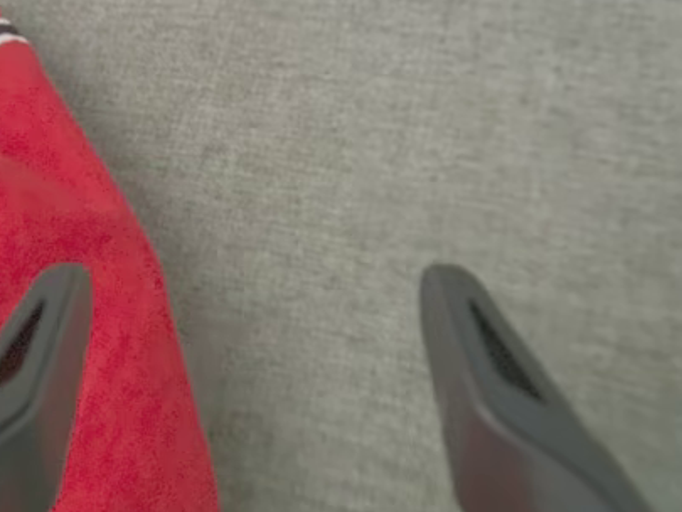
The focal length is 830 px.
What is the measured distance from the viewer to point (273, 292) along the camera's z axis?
0.509ft

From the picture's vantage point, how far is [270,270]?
0.157 m

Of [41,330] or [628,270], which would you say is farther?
[628,270]

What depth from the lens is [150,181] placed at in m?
0.167

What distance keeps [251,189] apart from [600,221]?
0.214ft

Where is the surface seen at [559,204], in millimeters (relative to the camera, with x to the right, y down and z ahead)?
(39, -10, 155)

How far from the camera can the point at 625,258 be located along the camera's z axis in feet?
0.494

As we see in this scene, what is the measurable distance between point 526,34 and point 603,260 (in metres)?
0.050

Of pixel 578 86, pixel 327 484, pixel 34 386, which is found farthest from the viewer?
pixel 578 86

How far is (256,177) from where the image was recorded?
164 mm

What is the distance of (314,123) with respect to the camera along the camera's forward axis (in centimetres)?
16.7

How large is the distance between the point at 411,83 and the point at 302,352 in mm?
59

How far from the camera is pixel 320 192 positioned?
0.162m

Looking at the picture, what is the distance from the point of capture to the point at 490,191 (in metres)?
0.158

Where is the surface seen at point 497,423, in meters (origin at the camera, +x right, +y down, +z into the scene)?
(0.015, 0.017, 0.084)

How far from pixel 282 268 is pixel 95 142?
0.052 m

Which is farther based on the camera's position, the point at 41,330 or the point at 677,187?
the point at 677,187

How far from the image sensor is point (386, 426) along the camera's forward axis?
144 millimetres

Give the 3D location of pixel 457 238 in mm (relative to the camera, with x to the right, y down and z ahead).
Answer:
(21, -3, 155)

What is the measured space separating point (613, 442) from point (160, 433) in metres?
0.074

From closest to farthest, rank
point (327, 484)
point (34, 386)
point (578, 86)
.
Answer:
point (34, 386), point (327, 484), point (578, 86)

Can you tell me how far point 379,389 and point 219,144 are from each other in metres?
0.061

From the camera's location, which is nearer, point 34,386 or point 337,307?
point 34,386
